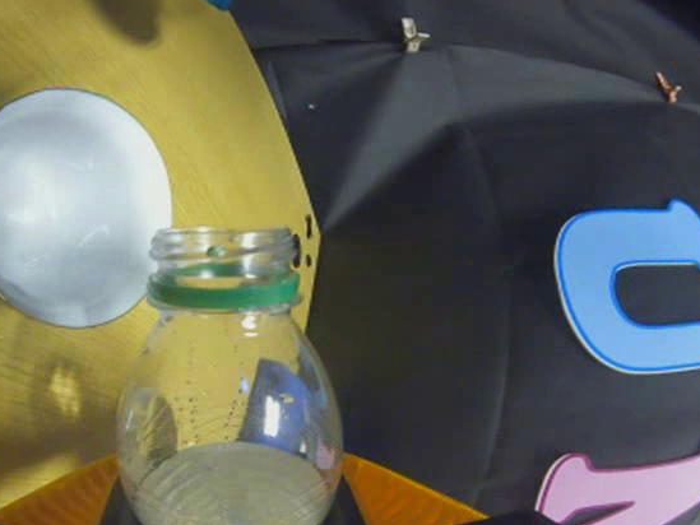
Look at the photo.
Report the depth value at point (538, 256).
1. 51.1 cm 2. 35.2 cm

1

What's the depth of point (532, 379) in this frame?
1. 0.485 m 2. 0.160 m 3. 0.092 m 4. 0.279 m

1

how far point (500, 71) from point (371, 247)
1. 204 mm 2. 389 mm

2

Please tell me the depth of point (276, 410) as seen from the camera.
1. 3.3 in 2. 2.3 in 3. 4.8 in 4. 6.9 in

1

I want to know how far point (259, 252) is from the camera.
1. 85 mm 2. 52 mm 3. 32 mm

1

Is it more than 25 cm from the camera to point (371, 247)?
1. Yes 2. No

1

